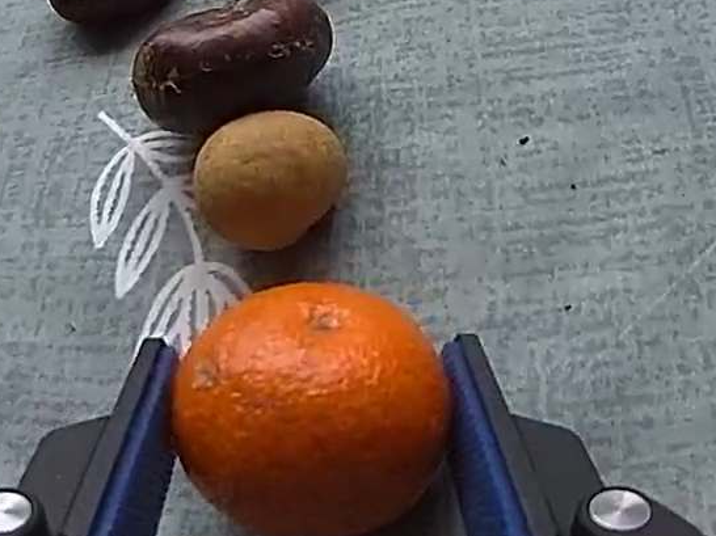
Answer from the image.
Query: Which vertical direction in the frame gets the large orange at (314,396) over to the tan round fruit at (269,171)?
1: down
2: up
Result: 2
Query: The large orange at (314,396) stays put; to reach it, must the tan round fruit at (269,171) move farther from the camera or closer to it?
1: closer
2: farther
Result: 1
Query: Is the tan round fruit at (269,171) narrow enough for fingers limited to a 0.05 m opening?
1: Yes
2: No
Result: 1
